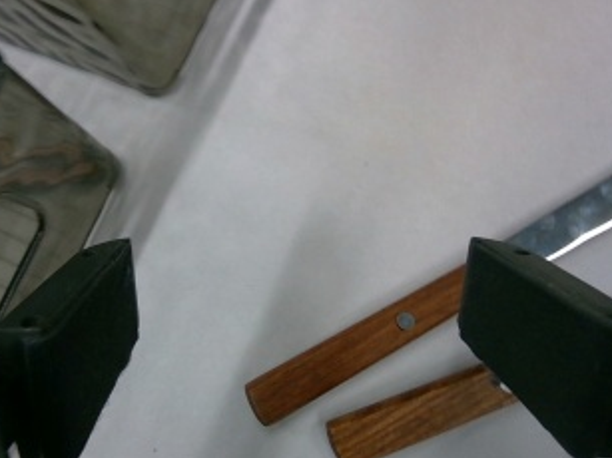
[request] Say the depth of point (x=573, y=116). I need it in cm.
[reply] 17.5 centimeters
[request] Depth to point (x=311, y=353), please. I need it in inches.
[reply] 6.0 inches
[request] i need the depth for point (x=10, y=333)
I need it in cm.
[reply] 5.8 centimeters
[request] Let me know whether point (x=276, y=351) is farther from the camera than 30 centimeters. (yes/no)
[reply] No
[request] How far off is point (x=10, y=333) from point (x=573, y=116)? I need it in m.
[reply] 0.195 meters
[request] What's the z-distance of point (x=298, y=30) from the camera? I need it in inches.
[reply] 7.5 inches
